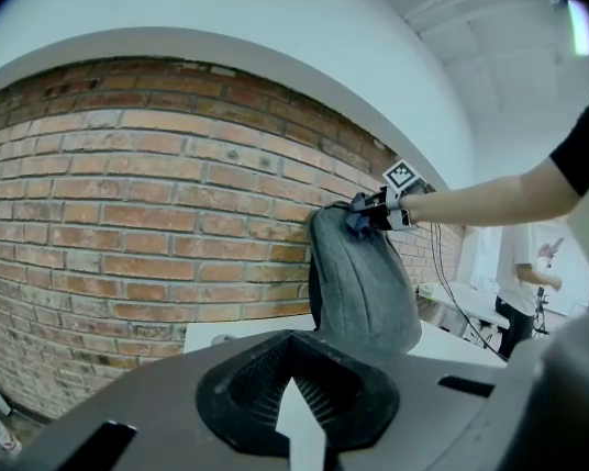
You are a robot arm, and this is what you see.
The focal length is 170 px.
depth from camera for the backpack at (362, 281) Estimated at 30.0 cm.
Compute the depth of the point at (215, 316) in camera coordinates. 37.6 cm from the camera.
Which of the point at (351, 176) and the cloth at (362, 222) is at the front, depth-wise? Should be the cloth at (362, 222).
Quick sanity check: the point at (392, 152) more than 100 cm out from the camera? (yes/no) no
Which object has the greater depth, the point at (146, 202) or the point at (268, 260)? Farther: the point at (268, 260)
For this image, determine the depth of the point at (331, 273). Depth: 31.4 cm.
